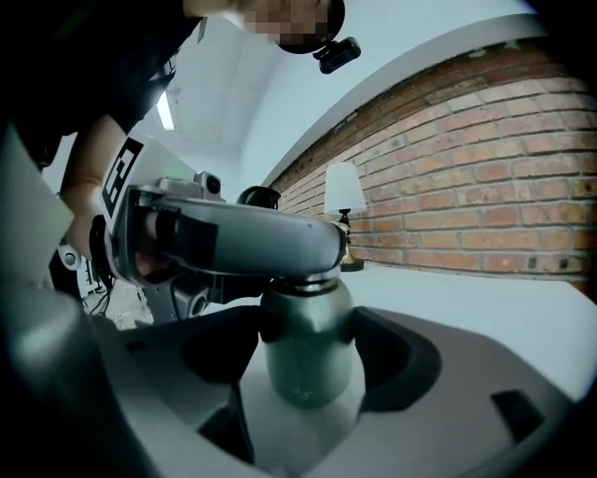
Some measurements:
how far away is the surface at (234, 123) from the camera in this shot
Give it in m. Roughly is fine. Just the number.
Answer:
2.39
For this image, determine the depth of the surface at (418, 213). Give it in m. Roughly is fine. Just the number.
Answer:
0.38
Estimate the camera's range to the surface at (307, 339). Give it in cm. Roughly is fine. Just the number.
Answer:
7
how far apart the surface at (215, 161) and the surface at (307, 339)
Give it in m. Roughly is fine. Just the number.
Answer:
4.04
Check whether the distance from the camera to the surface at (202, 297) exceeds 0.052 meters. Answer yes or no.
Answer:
yes
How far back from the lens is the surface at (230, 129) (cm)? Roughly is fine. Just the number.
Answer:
255
